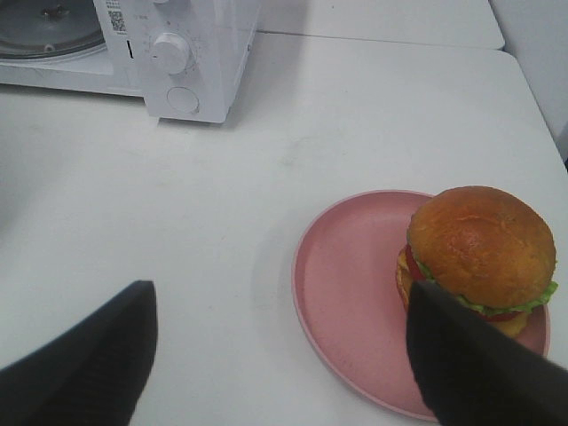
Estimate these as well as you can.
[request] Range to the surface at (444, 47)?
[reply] Approx. 678 millimeters
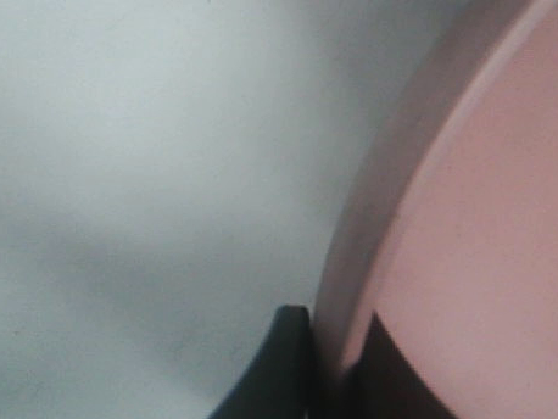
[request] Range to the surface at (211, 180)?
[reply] Approx. 233 millimeters
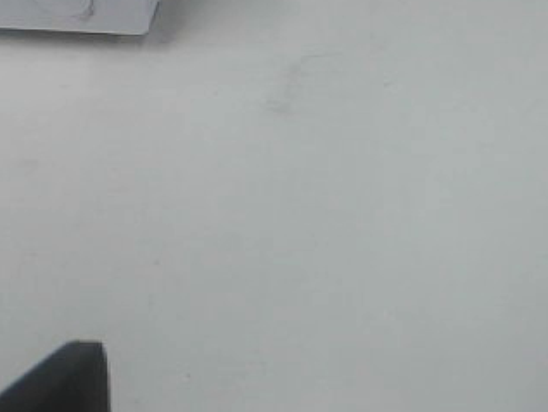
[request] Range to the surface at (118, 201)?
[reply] Approx. 460 millimeters
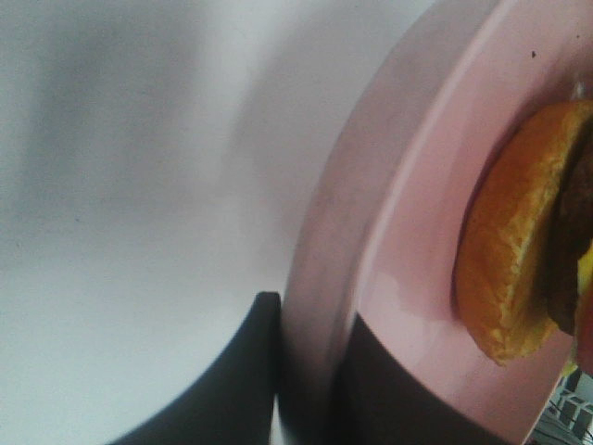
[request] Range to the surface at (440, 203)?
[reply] Approx. 147 millimeters
